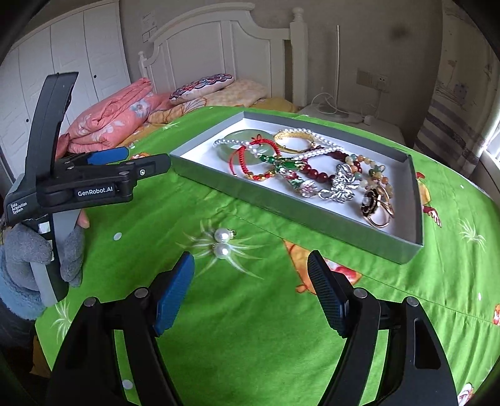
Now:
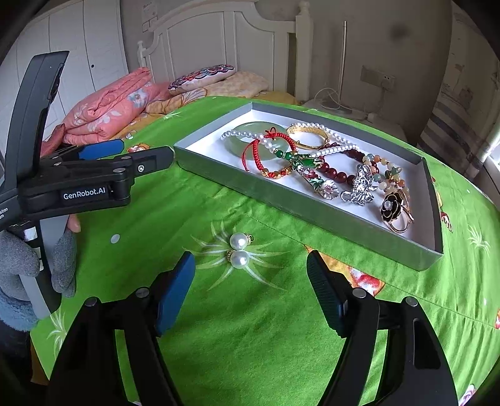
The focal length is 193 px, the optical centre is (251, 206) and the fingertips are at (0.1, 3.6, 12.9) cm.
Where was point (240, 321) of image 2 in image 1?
[219, 306]
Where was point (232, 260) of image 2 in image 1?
[215, 251]
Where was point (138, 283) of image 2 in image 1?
[136, 275]
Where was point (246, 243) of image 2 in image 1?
[229, 237]
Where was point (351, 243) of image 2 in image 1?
[328, 237]
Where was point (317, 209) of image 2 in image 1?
[297, 207]
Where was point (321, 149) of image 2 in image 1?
[304, 152]
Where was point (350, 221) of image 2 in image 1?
[327, 217]
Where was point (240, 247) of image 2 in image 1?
[223, 240]
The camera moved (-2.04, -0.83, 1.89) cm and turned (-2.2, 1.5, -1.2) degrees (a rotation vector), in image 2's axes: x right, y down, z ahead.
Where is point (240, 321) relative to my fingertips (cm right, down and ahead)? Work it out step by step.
Same point in image 1: (219, 306)
Lens distortion: too large to triangulate
Estimated depth ≈ 11.0 cm
Right of the camera ≈ -0.7 cm
Down from the camera ≈ 7.5 cm
From the fingertips = (right, down, depth) − fingertips = (-0.7, 7.5, 11.0) − (0.1, 3.6, 12.9) = (-0.8, 3.9, -1.9) cm
Between the fingers? no
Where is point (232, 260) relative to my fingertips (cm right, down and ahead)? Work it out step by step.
Same point in image 1: (215, 251)
Lens distortion: small
Without the rotation = (215, 251) rotated by (2.2, -1.5, 1.2) degrees = (209, 243)
Disparity in x = 209 − 232 = -23 px
Pixels from centre = 209 − 251 = -42 px
Depth = (focal length × move right − pixels from centre × move ahead) / disparity = (193 × (-2.04) − (-42) × 1.89) / (-23) = (-393.72 − (-79.38)) / (-23) = -314.34 / (-23) = 13.7 cm
Right of the camera = (x − centre x) × depth / focal length = (232 − 251) × 13.7 / 193 = -1.3 cm
Down from the camera = (y − centre y) × depth / focal length = (260 − 206) × 13.7 / 193 = 3.8 cm
From the fingertips = (right, down, depth) − fingertips = (-1.3, 3.8, 13.7) − (0.1, 3.6, 12.9) = (-1.4, 0.2, 0.8) cm
Between the fingers? maybe
